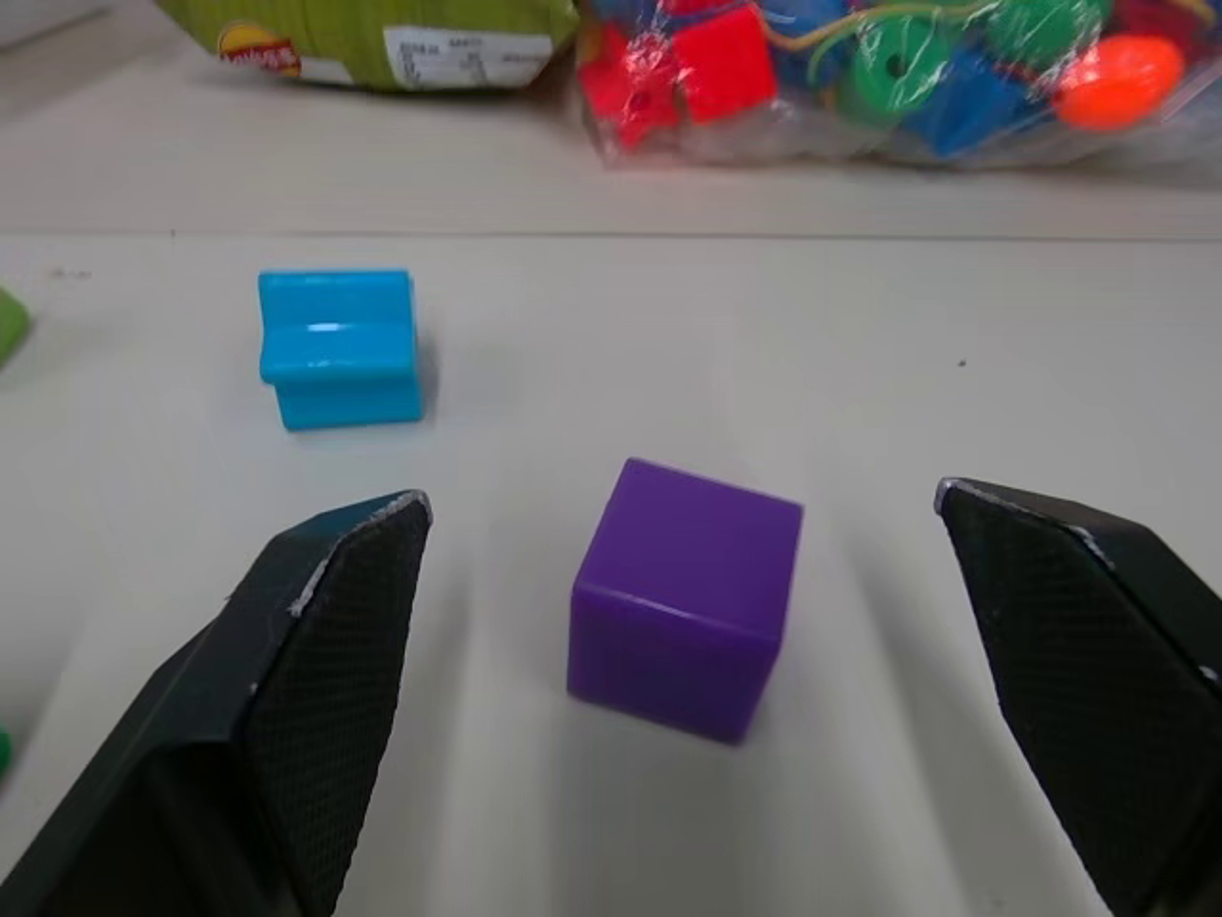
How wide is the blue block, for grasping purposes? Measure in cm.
3.1
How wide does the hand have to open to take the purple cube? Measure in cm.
2.8
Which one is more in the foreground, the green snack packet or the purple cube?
purple cube
